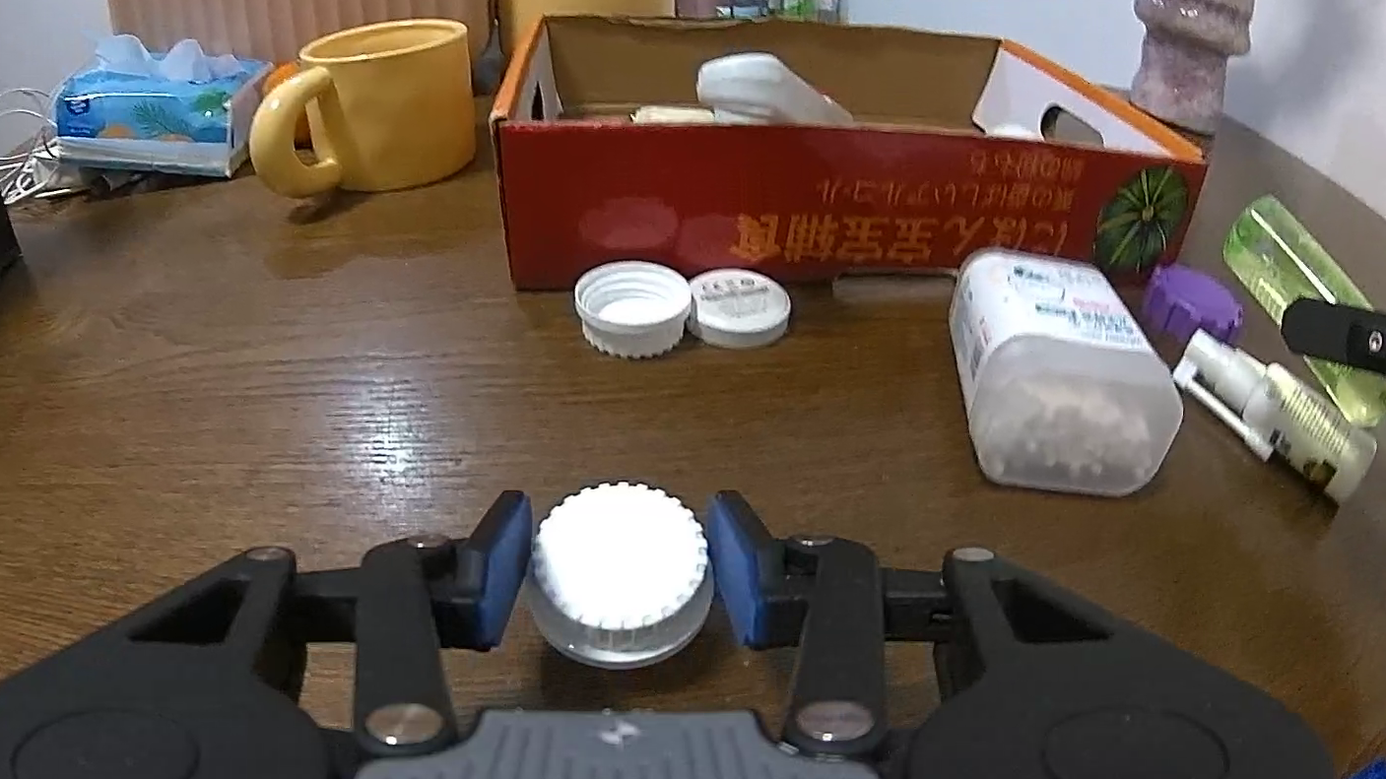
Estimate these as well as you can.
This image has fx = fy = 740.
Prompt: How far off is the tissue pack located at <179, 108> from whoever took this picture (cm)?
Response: Close to 37.5 centimetres.

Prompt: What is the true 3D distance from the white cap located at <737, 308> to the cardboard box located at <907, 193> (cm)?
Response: 8.3 centimetres or so.

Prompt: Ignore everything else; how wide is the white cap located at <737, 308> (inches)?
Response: Something like 1.4 inches.

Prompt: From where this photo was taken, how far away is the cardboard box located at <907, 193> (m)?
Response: The camera is 0.269 metres from the cardboard box located at <907, 193>.

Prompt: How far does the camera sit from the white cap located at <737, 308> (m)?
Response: Its depth is about 0.264 metres.

